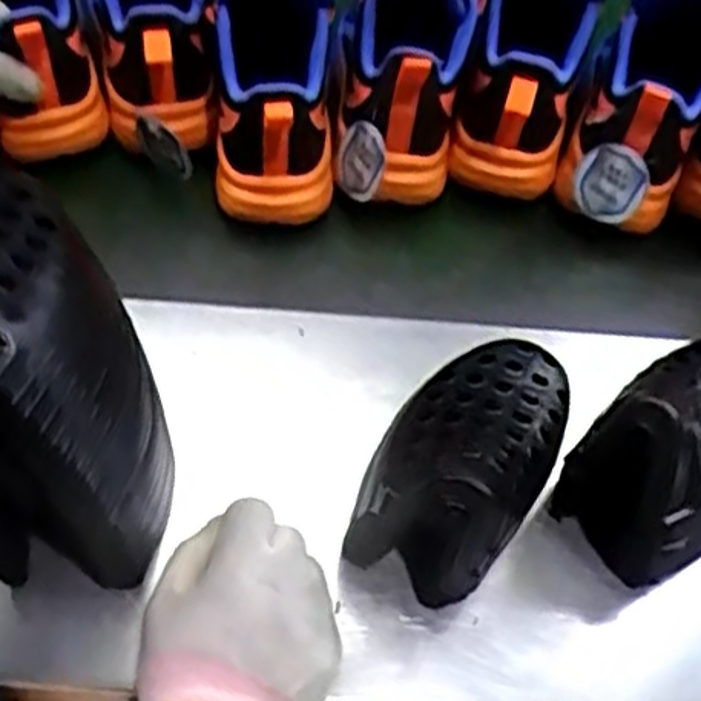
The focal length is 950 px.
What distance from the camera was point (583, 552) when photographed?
1.675 feet

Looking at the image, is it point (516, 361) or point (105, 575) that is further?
point (516, 361)

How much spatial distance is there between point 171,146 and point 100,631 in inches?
13.14

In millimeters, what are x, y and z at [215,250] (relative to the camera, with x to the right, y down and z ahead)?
(-92, -68, 655)

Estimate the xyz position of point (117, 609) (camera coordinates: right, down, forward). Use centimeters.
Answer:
(-11.9, 13.2, 47.4)

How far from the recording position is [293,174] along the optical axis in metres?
0.636

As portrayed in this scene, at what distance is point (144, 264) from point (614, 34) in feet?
1.260

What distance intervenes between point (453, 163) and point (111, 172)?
9.67 inches

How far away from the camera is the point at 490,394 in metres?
0.488

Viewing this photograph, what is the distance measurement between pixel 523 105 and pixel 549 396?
219 mm

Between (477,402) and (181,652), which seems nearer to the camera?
(181,652)

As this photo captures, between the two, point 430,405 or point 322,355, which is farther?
point 322,355

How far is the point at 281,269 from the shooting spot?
0.658 meters

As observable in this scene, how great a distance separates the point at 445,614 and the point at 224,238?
30.9cm

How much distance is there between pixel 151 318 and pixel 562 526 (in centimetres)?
27.4

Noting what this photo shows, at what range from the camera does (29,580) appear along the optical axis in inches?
18.48

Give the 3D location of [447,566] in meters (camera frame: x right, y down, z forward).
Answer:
(0.046, 0.103, 0.454)

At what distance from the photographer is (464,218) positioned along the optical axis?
71.6cm

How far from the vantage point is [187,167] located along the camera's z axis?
2.154ft

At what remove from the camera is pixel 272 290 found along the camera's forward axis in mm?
644

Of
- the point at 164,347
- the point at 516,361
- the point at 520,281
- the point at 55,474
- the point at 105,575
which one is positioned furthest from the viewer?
the point at 520,281

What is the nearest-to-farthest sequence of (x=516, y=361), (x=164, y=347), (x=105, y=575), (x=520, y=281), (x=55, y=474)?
1. (x=55, y=474)
2. (x=105, y=575)
3. (x=516, y=361)
4. (x=164, y=347)
5. (x=520, y=281)

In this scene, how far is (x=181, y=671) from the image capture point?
41.3 centimetres
